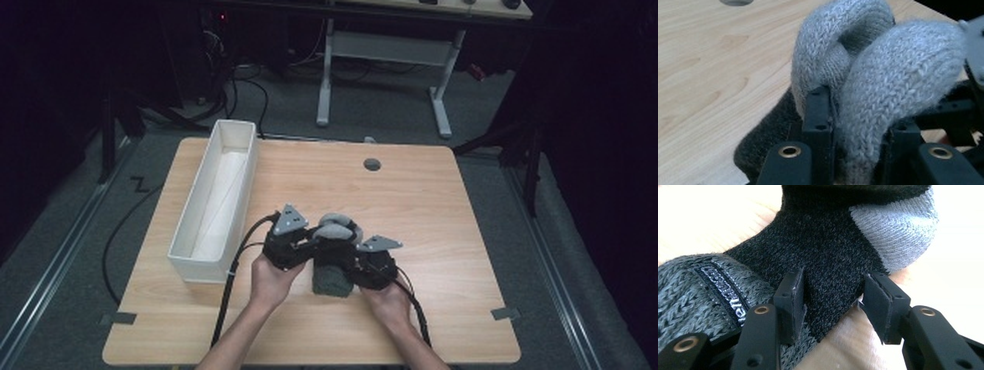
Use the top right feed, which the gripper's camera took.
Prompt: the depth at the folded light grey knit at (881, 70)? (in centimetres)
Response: 8.4 cm.

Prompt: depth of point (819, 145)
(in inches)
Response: 3.1 in.

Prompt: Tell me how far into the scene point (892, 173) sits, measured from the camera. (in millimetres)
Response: Close to 81 mm.

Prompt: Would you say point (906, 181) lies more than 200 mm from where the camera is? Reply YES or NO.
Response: NO.

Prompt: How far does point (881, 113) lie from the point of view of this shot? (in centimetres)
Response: Roughly 8.1 cm from the viewpoint.

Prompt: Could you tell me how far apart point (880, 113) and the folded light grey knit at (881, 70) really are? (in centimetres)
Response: Approximately 1.4 cm.

